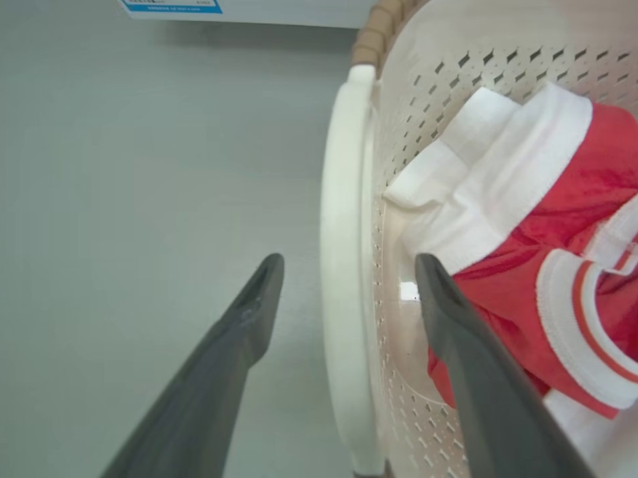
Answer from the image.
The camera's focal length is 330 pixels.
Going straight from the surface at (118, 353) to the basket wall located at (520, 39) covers 337 mm.
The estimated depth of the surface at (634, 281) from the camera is 144 mm.
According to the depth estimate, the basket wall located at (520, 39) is 145 mm from the camera.
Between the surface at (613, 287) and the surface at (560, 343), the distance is 61 mm.
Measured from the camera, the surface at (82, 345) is 267 mm away.
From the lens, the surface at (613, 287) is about 147 mm away.
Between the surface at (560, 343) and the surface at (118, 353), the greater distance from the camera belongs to the surface at (118, 353).
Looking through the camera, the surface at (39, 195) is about 294 mm away.
